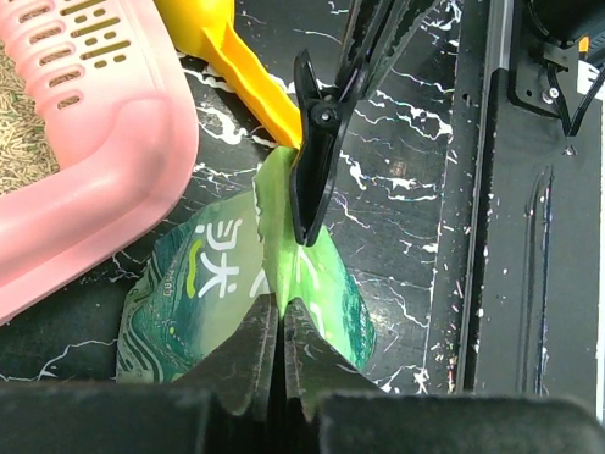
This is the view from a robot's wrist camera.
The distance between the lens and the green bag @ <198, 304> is 177 millimeters.
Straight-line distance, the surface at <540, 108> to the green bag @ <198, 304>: 386 millimeters.
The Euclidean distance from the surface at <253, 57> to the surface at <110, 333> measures 208 millimeters.
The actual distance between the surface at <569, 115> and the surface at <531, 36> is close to 81 millimeters.
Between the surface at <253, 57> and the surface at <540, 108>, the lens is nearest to the surface at <253, 57>.
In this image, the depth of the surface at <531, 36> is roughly 448 millimeters.
